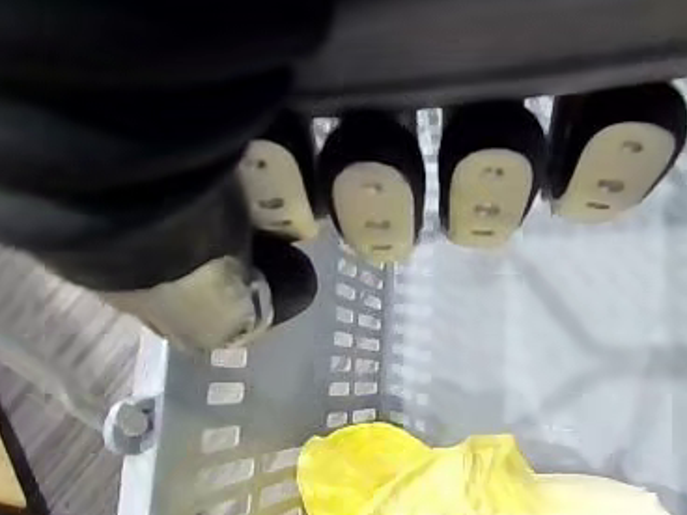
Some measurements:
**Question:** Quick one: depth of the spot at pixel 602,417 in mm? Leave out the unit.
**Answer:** 314

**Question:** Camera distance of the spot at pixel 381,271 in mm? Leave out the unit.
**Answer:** 375

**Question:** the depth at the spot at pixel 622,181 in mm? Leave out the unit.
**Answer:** 89

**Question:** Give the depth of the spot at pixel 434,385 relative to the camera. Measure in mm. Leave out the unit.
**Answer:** 354

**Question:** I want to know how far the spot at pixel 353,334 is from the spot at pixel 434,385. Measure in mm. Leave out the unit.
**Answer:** 65

